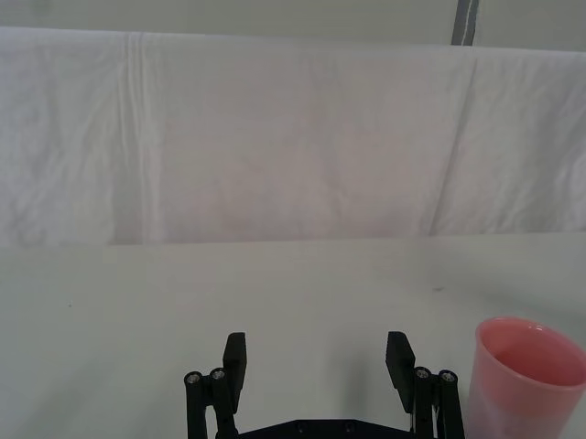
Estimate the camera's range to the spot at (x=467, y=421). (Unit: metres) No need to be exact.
about 0.28 metres
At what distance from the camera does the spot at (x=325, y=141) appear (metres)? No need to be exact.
about 0.57 metres
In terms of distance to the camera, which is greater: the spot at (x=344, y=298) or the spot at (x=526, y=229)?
the spot at (x=526, y=229)
